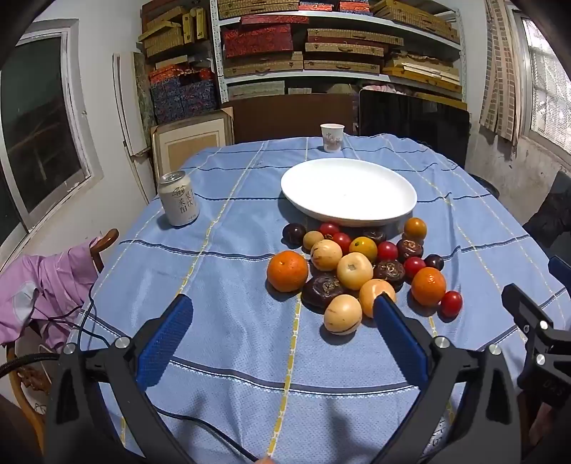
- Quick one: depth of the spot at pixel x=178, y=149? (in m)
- approximately 1.37 meters
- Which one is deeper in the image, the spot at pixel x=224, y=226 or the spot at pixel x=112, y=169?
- the spot at pixel x=112, y=169
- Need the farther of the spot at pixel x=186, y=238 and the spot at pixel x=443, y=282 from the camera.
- the spot at pixel x=186, y=238
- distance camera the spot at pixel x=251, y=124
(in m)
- approximately 1.36 meters
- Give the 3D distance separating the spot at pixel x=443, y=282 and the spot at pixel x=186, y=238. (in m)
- approximately 0.38 meters
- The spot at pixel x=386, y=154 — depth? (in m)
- approximately 0.61 meters
